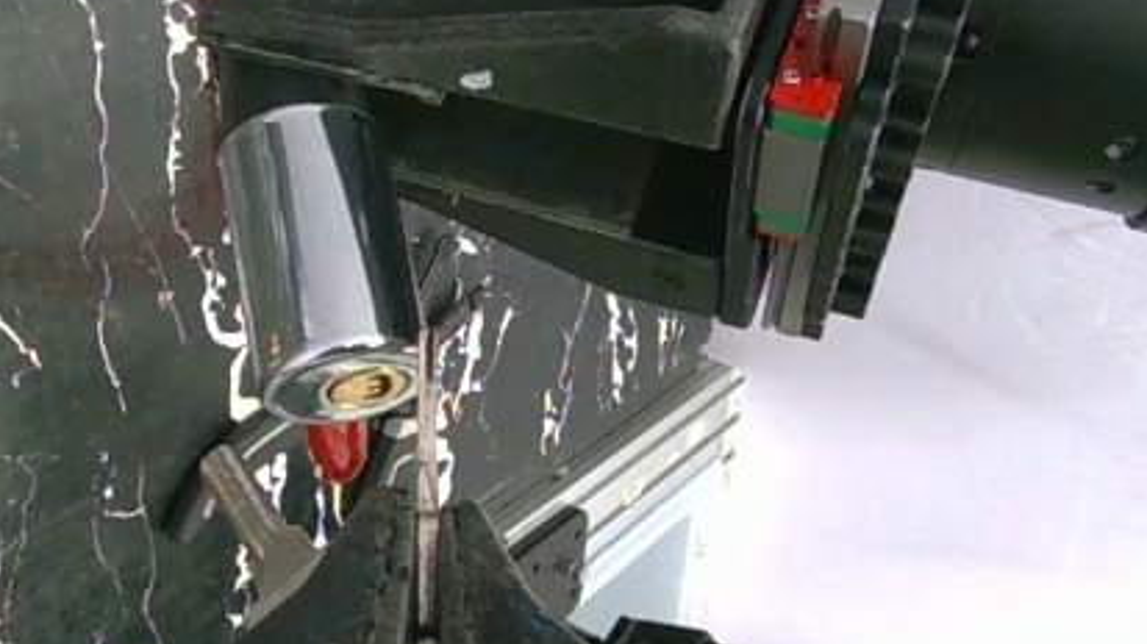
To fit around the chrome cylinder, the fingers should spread 2.3 centimetres.
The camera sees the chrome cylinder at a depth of 16.6 centimetres.
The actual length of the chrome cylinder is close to 4.5 centimetres.
